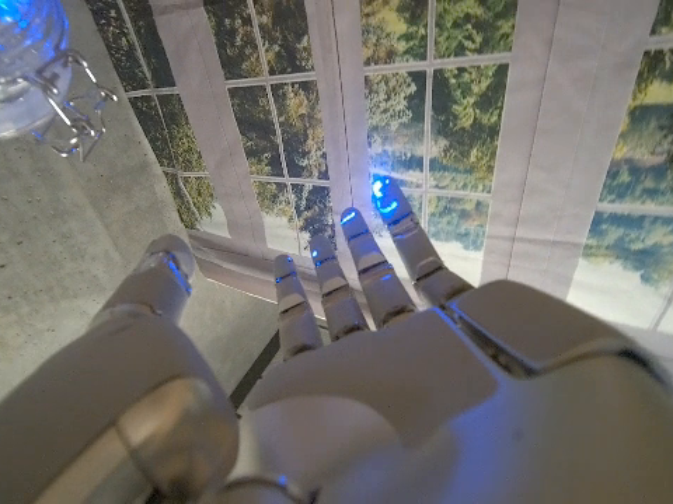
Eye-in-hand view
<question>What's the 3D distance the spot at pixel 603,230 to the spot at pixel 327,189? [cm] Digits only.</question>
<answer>51.3</answer>
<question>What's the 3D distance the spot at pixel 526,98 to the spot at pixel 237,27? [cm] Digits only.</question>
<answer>54.8</answer>
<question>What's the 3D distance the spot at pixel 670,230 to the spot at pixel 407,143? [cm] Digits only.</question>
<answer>41.5</answer>
